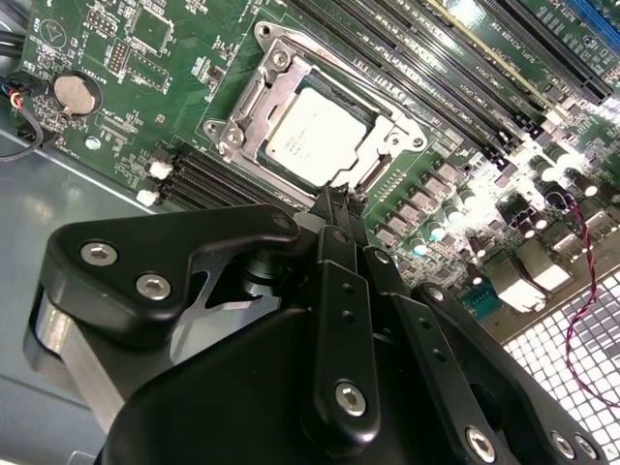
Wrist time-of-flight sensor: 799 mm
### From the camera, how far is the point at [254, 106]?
19.0 cm

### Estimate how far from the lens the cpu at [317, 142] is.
19.7 cm

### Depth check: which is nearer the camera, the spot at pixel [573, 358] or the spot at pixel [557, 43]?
the spot at pixel [557, 43]

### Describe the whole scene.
A black gripper with silver screws extends over a green circuit board inside a grey metal case. A processor sits in a metal socket frame, with long black memory slots on either side. A round coin battery is at the upper left, and a twisted red wire hangs over a metal grille at the lower right.

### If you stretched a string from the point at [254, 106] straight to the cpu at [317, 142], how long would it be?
3.6 cm

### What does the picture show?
A black robotic gripper reaches toward a processor socket on a green motherboard.

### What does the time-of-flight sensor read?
The time-of-flight sensor reads 799 mm.

